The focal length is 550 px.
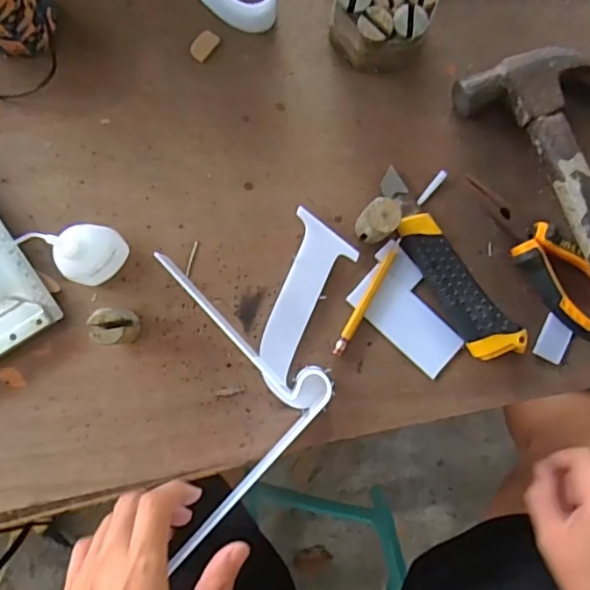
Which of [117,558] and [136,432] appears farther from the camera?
[136,432]

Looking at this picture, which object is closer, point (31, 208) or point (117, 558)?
point (117, 558)

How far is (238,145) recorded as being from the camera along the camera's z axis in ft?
1.401

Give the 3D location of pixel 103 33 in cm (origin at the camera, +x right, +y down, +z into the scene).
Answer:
(-14.5, -19.8, 42.0)

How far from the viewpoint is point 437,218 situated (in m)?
0.433

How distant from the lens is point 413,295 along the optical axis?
0.426 metres

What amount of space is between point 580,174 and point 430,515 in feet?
3.170

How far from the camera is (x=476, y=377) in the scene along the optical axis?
422mm

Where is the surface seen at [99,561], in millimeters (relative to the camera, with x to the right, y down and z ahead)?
(-120, 164, 341)

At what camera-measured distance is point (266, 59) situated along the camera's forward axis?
17.10 inches

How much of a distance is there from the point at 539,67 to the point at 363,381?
0.897ft

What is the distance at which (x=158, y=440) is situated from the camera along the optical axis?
41.3 cm

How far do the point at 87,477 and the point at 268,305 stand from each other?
18.4 cm

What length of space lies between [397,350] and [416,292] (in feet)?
0.156

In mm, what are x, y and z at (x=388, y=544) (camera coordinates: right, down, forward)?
(159, 423, 925)

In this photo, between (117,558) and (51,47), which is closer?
(117,558)

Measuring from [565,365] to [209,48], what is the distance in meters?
0.373

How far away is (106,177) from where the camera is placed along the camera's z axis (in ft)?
1.380

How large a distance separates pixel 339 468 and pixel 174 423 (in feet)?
2.671

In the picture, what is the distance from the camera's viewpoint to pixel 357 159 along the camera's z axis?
0.429 meters

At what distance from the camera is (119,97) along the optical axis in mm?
421
